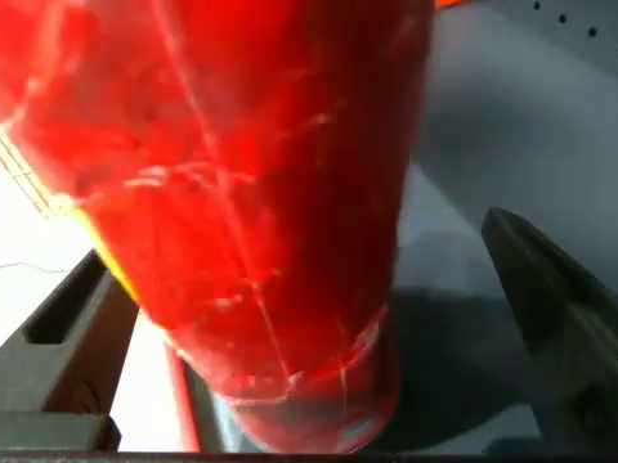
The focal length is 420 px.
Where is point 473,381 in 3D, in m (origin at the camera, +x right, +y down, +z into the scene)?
(0.066, 0.060, 0.173)

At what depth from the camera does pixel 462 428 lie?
0.161 meters

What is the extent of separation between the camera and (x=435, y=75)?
320 mm

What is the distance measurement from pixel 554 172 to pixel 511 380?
13.4 cm

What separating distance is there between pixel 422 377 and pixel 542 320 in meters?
0.089

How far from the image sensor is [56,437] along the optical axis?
5.9 centimetres

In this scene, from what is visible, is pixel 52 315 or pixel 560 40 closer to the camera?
pixel 52 315

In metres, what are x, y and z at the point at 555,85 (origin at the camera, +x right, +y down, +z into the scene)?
(0.171, -0.102, 0.299)

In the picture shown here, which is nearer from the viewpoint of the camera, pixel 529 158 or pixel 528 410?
pixel 528 410

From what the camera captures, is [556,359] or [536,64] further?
[536,64]

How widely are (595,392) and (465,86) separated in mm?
272

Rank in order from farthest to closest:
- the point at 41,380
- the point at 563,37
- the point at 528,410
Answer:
1. the point at 563,37
2. the point at 528,410
3. the point at 41,380

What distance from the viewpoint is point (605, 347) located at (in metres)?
0.077

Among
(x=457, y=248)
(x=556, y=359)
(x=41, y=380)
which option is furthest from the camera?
(x=457, y=248)

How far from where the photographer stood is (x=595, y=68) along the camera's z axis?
0.271m

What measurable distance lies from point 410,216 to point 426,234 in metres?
0.015

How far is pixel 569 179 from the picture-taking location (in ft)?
0.799

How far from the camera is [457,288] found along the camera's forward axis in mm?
202

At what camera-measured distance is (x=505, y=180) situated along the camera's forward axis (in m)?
0.245

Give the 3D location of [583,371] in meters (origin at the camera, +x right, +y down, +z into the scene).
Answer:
(0.052, 0.027, 0.082)

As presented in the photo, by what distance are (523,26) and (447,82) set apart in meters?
0.070

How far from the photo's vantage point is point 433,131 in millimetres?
278

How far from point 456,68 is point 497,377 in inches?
9.44
